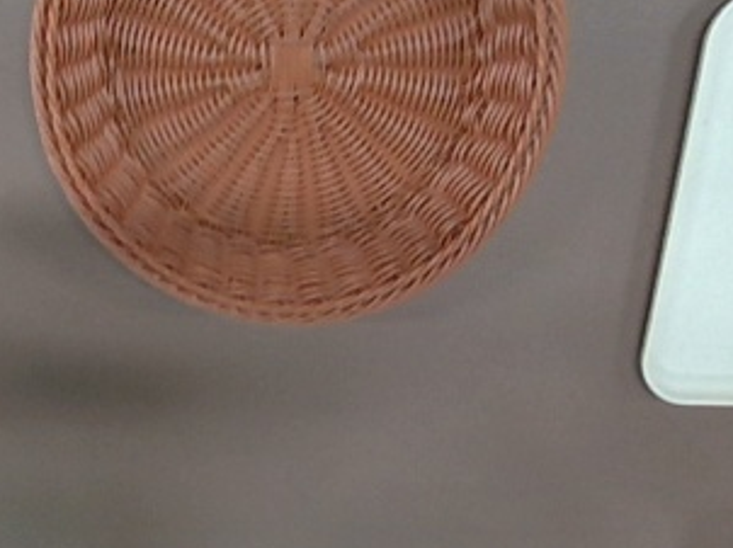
Prompt: What distance separates pixel [709, 187] from the camera?
Response: 63.7 cm

Prompt: Can you tell me whether pixel [178, 224] or pixel [389, 452] is closer to the camera?
Response: pixel [178, 224]

Prompt: What depth does the camera see pixel [360, 183] at?
Response: 59.4 cm

